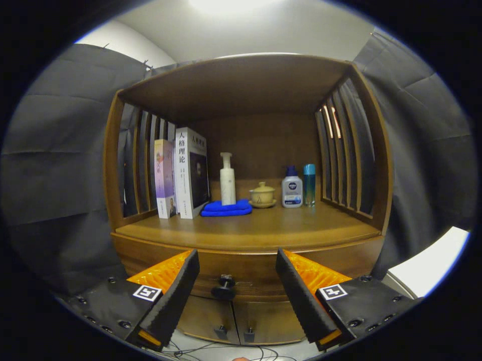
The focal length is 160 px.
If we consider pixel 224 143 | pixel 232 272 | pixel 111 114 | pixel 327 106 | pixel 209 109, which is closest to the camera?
pixel 232 272

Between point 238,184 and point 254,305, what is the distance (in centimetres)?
43.9

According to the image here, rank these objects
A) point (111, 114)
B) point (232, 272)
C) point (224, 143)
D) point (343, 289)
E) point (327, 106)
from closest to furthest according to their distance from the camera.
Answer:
1. point (343, 289)
2. point (232, 272)
3. point (111, 114)
4. point (327, 106)
5. point (224, 143)

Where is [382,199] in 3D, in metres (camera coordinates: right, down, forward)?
(0.221, 0.030, 0.184)

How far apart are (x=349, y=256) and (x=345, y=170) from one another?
0.778ft

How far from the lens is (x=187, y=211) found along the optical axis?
1.279 ft

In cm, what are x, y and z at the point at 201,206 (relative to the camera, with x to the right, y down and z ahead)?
(-11.4, 8.2, 45.5)

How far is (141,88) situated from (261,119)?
1.366 ft

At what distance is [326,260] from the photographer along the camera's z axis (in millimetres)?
193

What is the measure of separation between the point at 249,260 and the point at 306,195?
32.2 centimetres

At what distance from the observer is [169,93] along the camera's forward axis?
0.329 meters

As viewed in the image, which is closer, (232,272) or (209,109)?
(232,272)

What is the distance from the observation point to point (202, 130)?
587 mm

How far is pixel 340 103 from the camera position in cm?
30.3

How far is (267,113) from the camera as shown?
20.99 inches

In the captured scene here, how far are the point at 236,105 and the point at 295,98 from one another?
0.179 m

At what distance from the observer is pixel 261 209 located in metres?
0.455

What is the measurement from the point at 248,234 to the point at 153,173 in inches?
13.34

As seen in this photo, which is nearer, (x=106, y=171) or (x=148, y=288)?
(x=148, y=288)

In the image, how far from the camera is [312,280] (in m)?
0.082

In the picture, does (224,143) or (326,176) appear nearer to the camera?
(326,176)

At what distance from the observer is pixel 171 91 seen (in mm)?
326

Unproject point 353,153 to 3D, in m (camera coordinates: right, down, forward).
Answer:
(0.243, -0.068, 0.289)
